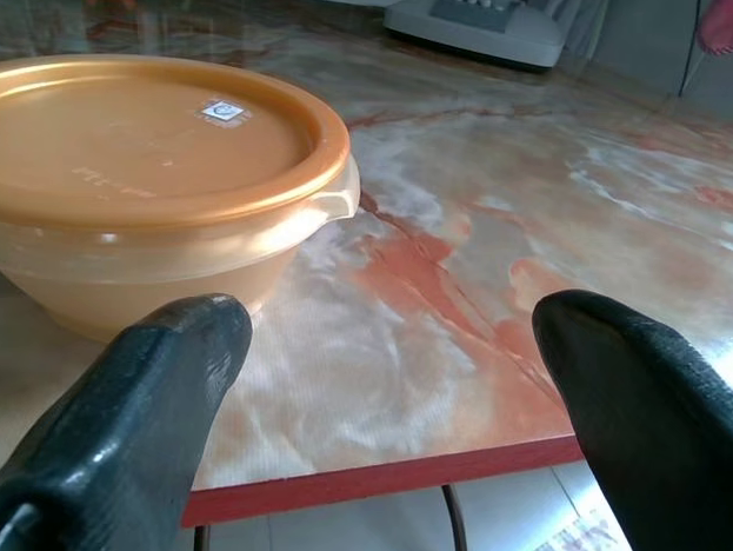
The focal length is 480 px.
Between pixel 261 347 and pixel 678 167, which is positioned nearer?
pixel 261 347

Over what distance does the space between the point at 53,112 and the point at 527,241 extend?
0.213 meters

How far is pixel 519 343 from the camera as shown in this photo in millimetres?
183

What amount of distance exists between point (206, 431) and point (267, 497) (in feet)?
0.176

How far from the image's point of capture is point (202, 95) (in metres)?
0.189

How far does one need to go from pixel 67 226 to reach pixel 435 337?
12.4 cm

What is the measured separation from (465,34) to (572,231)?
429 millimetres

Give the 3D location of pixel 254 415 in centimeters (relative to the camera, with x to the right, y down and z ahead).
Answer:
(-3.3, 4.1, 13.9)

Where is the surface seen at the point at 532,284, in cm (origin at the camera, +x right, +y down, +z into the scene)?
(7.6, 0.4, 21.6)

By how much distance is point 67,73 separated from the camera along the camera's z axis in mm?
174

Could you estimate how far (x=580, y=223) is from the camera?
0.275 meters

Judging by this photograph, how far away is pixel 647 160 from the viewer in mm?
389

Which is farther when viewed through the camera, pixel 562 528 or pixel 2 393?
pixel 562 528

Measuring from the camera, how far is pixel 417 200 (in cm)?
26.3

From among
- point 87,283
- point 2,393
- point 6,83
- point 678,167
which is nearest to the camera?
point 87,283

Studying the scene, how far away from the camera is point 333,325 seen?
0.174 metres

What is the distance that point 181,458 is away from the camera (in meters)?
0.072

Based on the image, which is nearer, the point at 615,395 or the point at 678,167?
the point at 615,395

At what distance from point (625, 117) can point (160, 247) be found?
0.526 metres

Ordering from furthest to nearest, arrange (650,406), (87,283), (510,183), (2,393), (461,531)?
(461,531), (510,183), (2,393), (87,283), (650,406)

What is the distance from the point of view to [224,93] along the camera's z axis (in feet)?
0.633

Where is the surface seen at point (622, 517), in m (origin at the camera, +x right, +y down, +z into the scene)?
(0.041, 0.039, 0.076)
